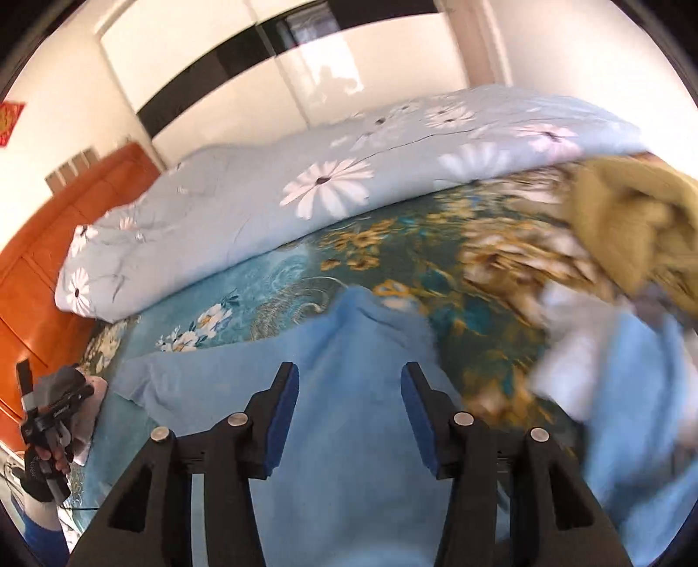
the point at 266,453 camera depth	6.8 cm
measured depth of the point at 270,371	27.7 cm
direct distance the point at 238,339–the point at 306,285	11.8 cm
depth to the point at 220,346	34.3 cm
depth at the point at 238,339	33.8 cm
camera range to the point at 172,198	80.0 cm
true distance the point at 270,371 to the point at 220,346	11.5 cm
